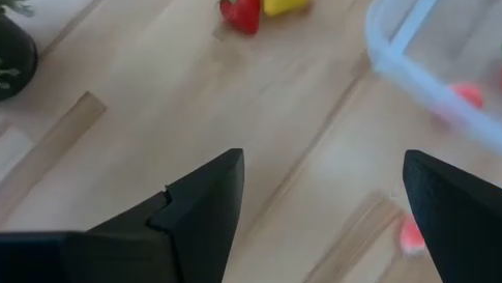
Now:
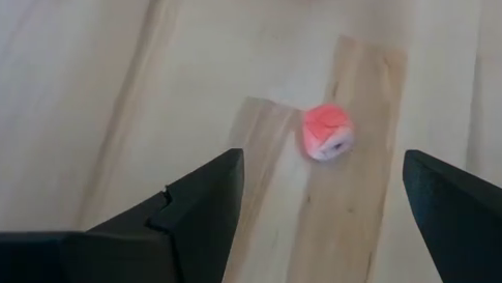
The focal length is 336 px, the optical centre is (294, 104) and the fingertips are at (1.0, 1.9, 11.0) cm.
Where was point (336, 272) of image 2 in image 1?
out of view
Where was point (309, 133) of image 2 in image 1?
[407, 234]
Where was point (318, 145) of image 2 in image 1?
[411, 246]
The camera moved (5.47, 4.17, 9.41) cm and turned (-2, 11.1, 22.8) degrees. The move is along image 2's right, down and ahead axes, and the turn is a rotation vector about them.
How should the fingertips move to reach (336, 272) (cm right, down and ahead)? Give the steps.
In image 1: out of view, so can't triangulate
Estimated depth ≈ 16.6 cm
Right of the camera = (x − centre x) × depth / focal length = (336 − 294) × 16.6 / 336 = 2.1 cm
Down from the camera = (y − centre y) × depth / focal length = (272 − 104) × 16.6 / 336 = 8.3 cm
From the fingertips = (right, down, depth) − fingertips = (2.1, 8.3, 16.6) − (1.0, 1.9, 11.0) = (1.1, 6.4, 5.6) cm
Would closing now pinch that exact spot? no
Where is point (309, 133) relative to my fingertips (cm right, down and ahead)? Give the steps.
In image 1: (407, 234)
Lens distortion: small
With the camera's turn undone = (407, 234) rotated by (2, -11.1, -22.8) degrees = (375, 176)
Shift in x = 375 − 309 = 66 px
Pixels from centre = 375 − 294 = 81 px
Depth = (focal length × move right − pixels from centre × move ahead) / shift = (336 × 5.47 − 81 × 9.41) / 66 = (1837.92 − 762.21) / 66 = 1075.71 / 66 = 16.3 cm
Right of the camera = (x − centre x) × depth / focal length = (309 − 294) × 16.3 / 336 = 0.7 cm
Down from the camera = (y − centre y) × depth / focal length = (133 − 104) × 16.3 / 336 = 1.4 cm
From the fingertips = (right, down, depth) − fingertips = (0.7, 1.4, 16.3) − (1.0, 1.9, 11.0) = (-0.3, -0.5, 5.3) cm
Would closing now pinch that exact spot? no
